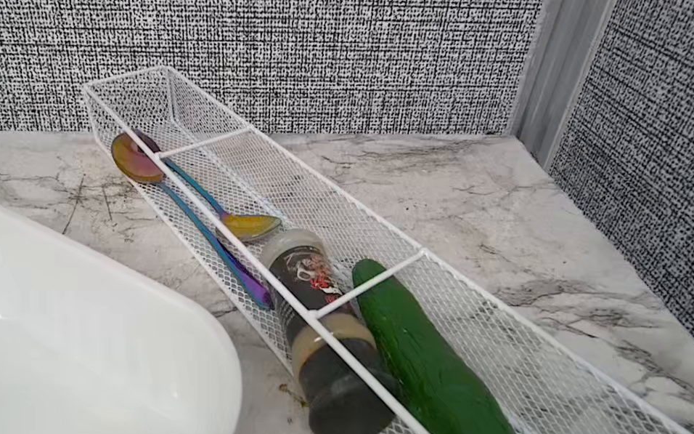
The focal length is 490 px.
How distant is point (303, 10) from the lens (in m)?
0.458

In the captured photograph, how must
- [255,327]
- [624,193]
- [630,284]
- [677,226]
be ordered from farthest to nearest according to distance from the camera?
[624,193], [677,226], [630,284], [255,327]

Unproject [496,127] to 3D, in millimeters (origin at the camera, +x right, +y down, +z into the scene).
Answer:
(152, -85, 551)

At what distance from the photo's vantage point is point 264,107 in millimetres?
491

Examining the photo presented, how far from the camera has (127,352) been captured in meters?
0.218

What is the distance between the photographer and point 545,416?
0.250 meters

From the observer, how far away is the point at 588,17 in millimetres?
479

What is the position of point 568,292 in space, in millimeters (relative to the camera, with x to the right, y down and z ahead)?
(137, 46, 334)

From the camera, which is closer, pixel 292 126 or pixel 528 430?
pixel 528 430

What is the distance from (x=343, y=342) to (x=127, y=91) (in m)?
0.318

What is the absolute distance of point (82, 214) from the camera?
1.099ft

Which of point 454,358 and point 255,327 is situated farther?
point 255,327

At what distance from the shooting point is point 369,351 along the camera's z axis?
212 mm

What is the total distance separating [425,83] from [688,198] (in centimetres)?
23.3

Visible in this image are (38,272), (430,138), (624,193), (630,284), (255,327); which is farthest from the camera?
(430,138)

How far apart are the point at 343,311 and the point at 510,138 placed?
1.126ft

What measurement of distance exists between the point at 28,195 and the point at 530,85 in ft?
1.540

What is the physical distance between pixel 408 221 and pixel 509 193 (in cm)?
10.0

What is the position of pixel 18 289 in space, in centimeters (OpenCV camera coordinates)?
(-18.0, 3.7, 24.0)

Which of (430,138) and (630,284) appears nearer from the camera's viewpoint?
(630,284)

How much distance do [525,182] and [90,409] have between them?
37.4 cm

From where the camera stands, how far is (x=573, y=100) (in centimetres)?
50.8

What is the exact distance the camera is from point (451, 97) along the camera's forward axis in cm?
52.6
